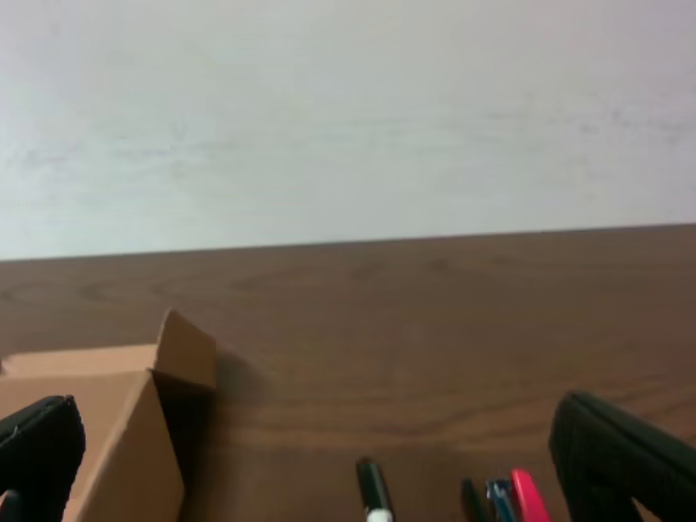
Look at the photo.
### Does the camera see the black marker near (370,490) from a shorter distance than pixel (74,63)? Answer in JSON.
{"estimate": true}

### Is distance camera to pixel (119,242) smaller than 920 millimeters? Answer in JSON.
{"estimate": true}

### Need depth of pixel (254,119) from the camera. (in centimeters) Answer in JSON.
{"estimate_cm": 56.4}

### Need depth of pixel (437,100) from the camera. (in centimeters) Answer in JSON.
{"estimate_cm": 56.6}

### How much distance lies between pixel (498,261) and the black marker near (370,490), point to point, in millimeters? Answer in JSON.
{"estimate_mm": 357}

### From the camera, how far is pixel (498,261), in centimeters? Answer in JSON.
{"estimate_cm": 57.2}

